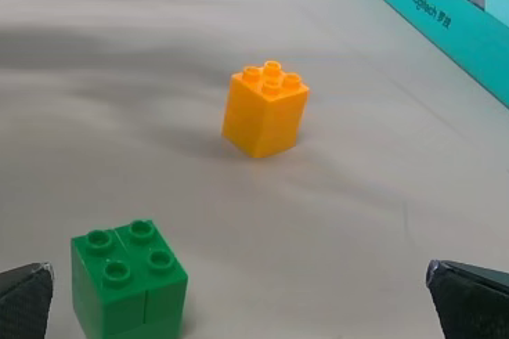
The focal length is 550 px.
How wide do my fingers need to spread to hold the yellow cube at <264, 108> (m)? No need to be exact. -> 0.04 m
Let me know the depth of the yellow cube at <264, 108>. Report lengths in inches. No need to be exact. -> 10 in
